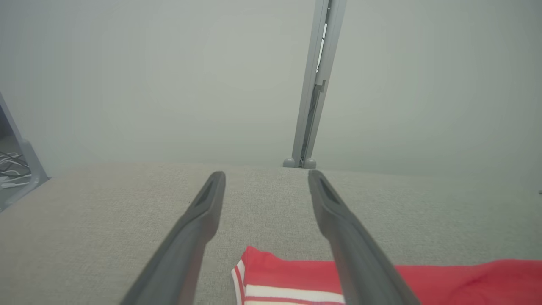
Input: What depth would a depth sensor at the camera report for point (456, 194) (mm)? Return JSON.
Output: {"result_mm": 404}
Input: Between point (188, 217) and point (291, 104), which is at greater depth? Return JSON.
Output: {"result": "point (291, 104)"}
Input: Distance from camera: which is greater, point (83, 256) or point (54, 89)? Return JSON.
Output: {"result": "point (54, 89)"}
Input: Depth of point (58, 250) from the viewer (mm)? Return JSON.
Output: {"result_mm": 227}
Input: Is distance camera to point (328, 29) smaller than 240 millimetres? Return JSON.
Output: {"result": false}
